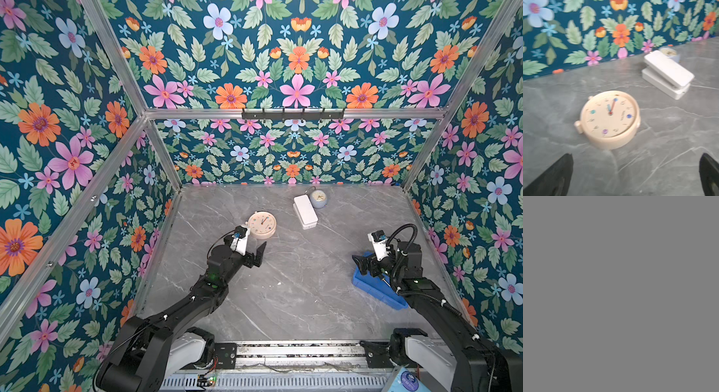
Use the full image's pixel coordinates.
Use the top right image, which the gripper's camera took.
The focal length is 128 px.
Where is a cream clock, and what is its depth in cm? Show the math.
Position in the image: (609, 118)
Endpoints: (585, 104), (635, 134)
Apparent size = √((635 − 585)² + (134 − 104)²) = 58 px
Actual size ≈ 12.9 cm
Distance = focal length × actual size ÷ apparent size = 128 × 12.9 ÷ 58 = 28.5 cm
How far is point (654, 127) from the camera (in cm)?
29.5
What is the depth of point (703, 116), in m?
0.320
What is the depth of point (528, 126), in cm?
29.2
